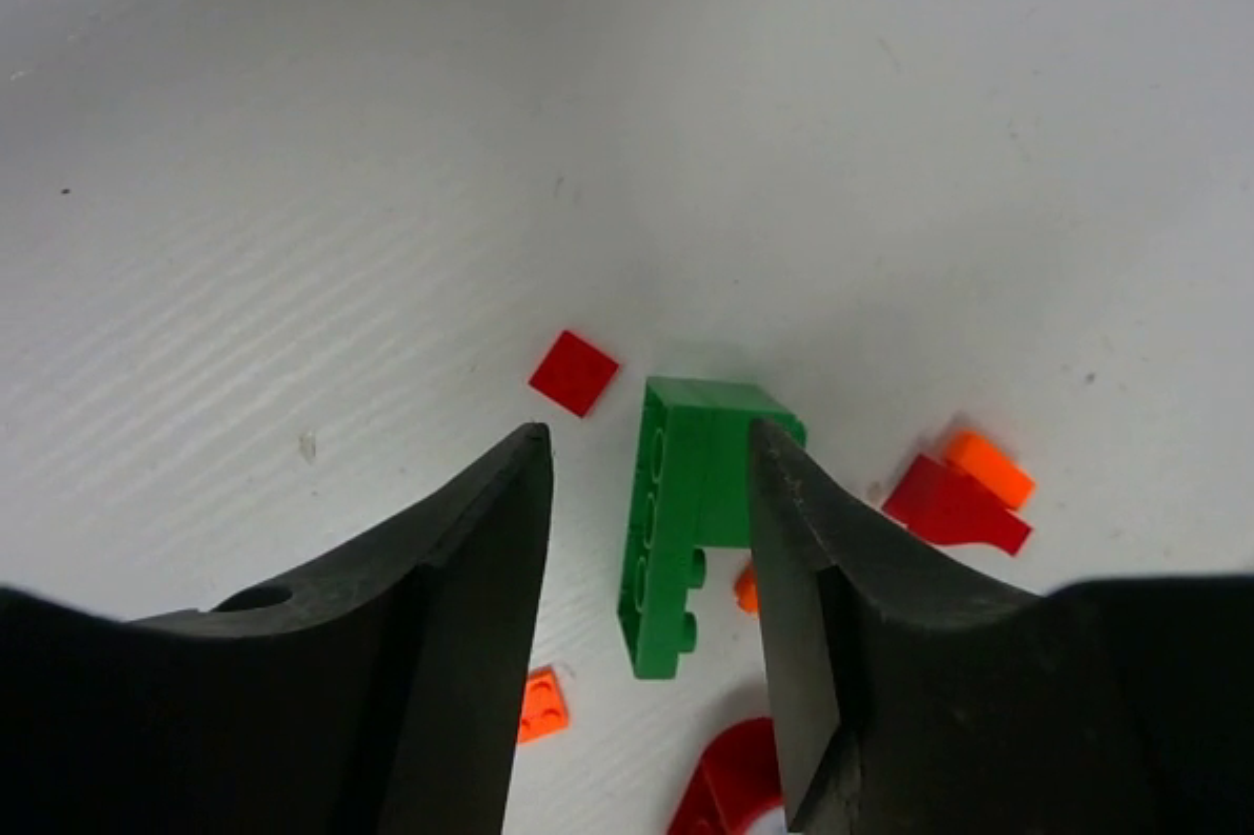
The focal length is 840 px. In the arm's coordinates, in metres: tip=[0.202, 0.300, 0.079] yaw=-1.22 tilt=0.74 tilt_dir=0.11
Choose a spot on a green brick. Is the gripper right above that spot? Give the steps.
Green brick: pixel (689, 489)
Going straight down, the gripper lands at: (606, 380)
Error right in the image ≈ 0.013 m
Error up in the image ≈ -0.019 m
Image right, in the arm's axes = (cos(yaw), sin(yaw)) = (cos(-1.22), sin(-1.22)) = (0.344, -0.939)
Image up, in the arm's axes = (-sin(yaw), cos(yaw)) = (0.939, 0.344)
Move = error right × image right + error up × image up = 0.013 × (0.344, -0.939) + (-0.019) × (0.939, 0.344) = (-0.013, -0.019) m
New position = tip + move = (0.202, 0.300) + (-0.013, -0.019) = (0.189, 0.281) m
Length of the move = √((-0.013)² + (-0.019)²) = 0.023 m
Lined up (within 0.02 m)? 0.023 ≥ 0.02, so no
